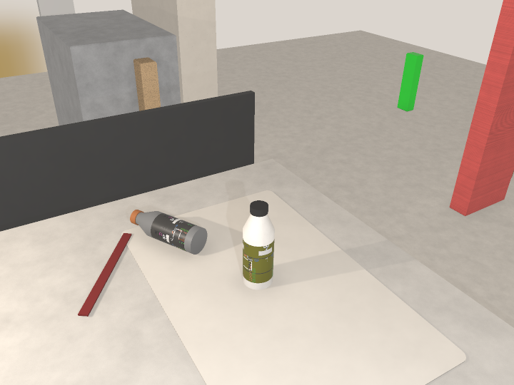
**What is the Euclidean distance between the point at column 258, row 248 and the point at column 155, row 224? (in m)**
0.243 m

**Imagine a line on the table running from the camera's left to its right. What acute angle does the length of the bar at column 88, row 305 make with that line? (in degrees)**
85 degrees

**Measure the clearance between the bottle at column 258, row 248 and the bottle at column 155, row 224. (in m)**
0.109 m

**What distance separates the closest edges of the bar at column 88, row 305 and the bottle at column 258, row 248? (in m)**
0.239 m

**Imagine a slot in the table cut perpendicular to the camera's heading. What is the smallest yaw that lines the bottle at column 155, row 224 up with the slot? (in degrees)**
31 degrees

